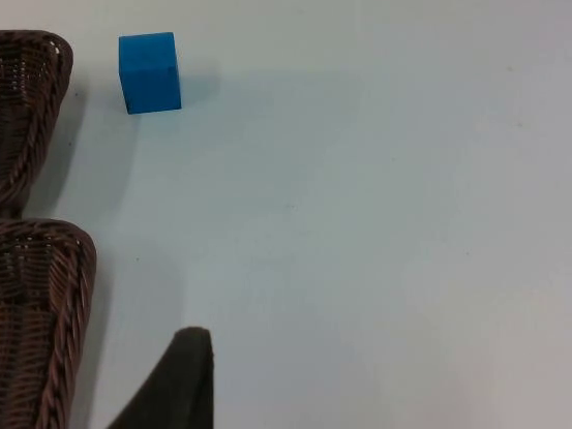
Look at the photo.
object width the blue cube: 4.8 cm.
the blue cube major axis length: 6.8 cm.
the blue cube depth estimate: 54.5 cm.
